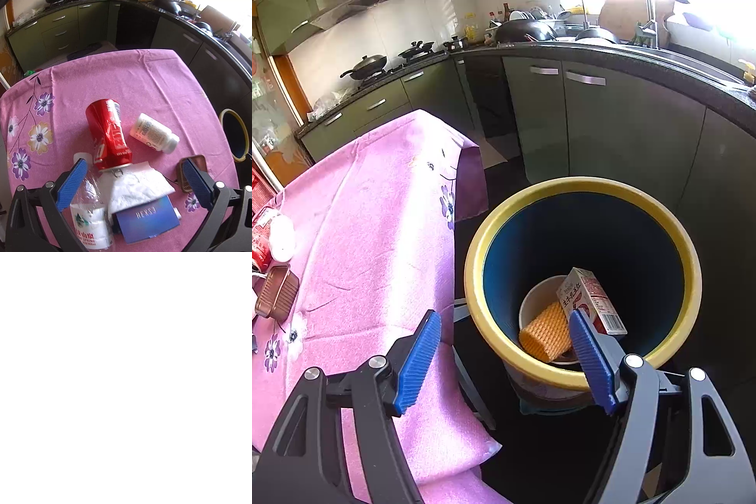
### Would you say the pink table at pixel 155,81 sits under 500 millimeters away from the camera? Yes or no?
yes

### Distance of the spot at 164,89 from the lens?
about 289 millimeters

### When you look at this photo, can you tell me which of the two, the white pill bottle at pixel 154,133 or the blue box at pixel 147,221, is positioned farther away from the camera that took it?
the white pill bottle

